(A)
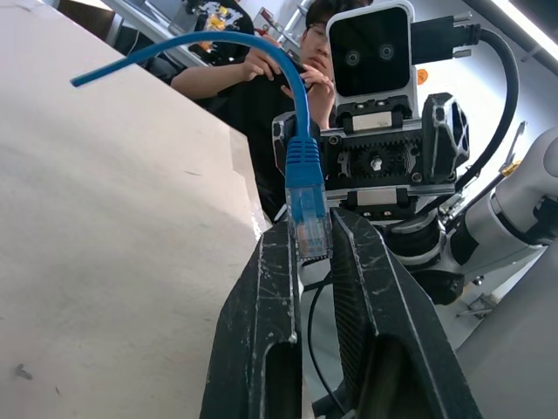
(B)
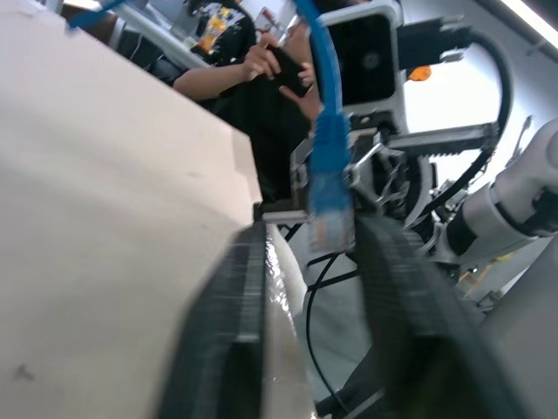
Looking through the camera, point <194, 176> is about 41.1cm away.
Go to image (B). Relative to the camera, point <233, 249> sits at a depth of 8.1cm.
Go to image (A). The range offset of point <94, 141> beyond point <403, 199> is 16.9cm.
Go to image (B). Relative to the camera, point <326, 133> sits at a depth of 10.1cm.
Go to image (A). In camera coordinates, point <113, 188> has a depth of 29.2cm.
